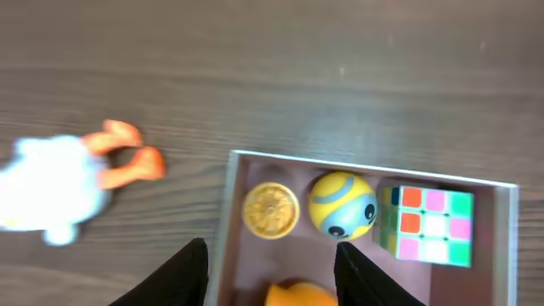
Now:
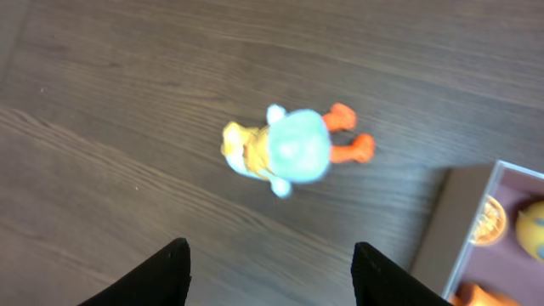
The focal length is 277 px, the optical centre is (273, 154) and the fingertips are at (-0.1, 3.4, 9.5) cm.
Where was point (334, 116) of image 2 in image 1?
[100, 136]
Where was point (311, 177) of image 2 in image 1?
[88, 213]
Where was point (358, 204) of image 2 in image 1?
[164, 226]
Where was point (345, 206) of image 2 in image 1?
[150, 231]
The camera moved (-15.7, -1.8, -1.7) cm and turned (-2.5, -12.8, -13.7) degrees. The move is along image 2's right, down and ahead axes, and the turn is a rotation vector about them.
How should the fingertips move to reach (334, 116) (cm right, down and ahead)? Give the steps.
Match in image 1: (100, 136)
Lens distortion: small
Without the rotation = (100, 136) rotated by (2.5, 12.8, 13.7) degrees = (185, 96)
Parallax in x = 185 − 334 = -149 px
Pixels from centre = 185 − 273 = -88 px
Depth = (focal length × move right − pixels from centre × move ahead) / parallax = (277 × (-15.7) − (-88) × (-1.7)) / (-149) = (-4348.9 − 149.6) / (-149) = -4498.5 / (-149) = 30.2 cm
Right of the camera = (x − centre x) × depth / focal length = (334 − 273) × 30.2 / 277 = 6.7 cm
Down from the camera = (y − centre y) × depth / focal length = (116 − 154) × 30.2 / 277 = -4.1 cm
From the fingertips = (right, down, depth) − fingertips = (6.7, -4.1, 30.2) − (-0.1, 3.4, 9.5) = (6.8, -7.5, 20.7) cm
Between the fingers? no
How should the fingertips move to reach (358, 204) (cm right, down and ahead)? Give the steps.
Match in image 1: (164, 226)
Lens distortion: small
Without the rotation = (164, 226) rotated by (2.5, 12.8, 13.7) degrees = (220, 190)
Parallax in x = 220 − 358 = -138 px
Pixels from centre = 220 − 273 = -53 px
Depth = (focal length × move right − pixels from centre × move ahead) / parallax = (277 × (-15.7) − (-53) × (-1.7)) / (-138) = (-4348.9 − 90.1) / (-138) = -4439 / (-138) = 32.2 cm
Right of the camera = (x − centre x) × depth / focal length = (358 − 273) × 32.2 / 277 = 9.9 cm
Down from the camera = (y − centre y) × depth / focal length = (204 − 154) × 32.2 / 277 = 5.8 cm
From the fingertips = (right, down, depth) − fingertips = (9.9, 5.8, 32.2) − (-0.1, 3.4, 9.5) = (10.0, 2.4, 22.7) cm
Between the fingers? no
